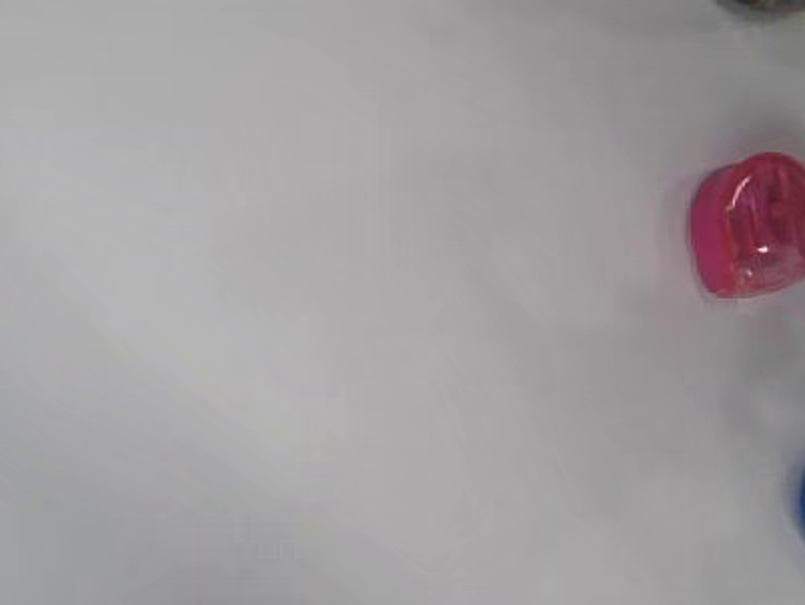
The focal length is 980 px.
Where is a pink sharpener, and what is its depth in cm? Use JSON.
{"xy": [761, 221], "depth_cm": 29.9}
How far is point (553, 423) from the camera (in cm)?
30.7
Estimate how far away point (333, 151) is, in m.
0.290
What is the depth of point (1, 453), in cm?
28.0
